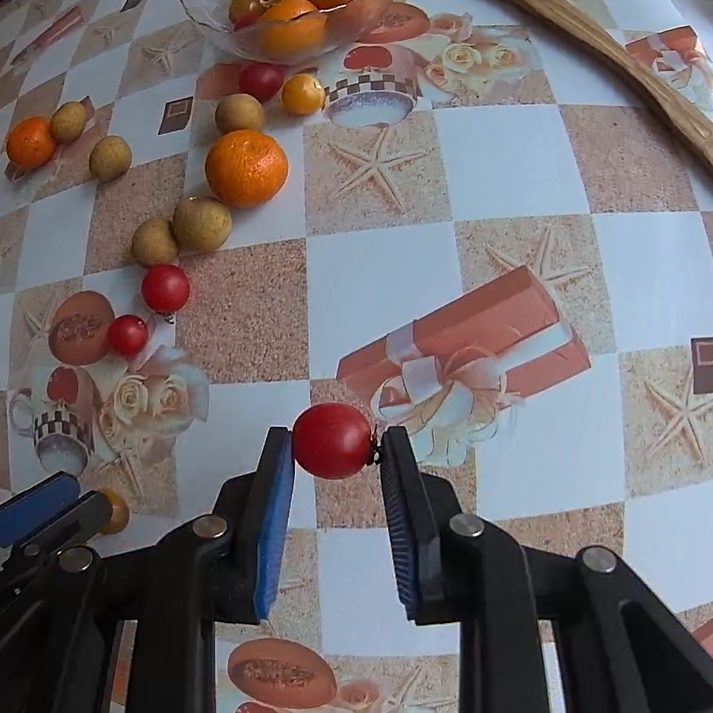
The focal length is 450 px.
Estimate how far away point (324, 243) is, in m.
0.195
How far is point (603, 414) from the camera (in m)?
0.157
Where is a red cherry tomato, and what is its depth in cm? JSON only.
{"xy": [331, 438], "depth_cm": 11.6}
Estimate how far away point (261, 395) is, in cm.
18.8
